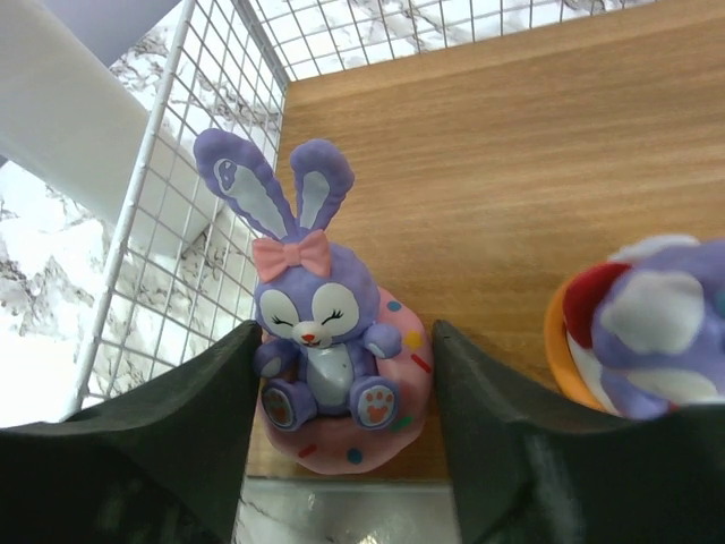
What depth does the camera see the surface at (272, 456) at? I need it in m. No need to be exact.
0.16 m
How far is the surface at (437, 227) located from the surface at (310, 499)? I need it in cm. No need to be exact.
11 cm
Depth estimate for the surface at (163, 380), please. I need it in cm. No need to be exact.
10 cm
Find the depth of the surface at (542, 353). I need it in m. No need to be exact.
0.15 m
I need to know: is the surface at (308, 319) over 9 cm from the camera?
yes
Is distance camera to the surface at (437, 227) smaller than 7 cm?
no
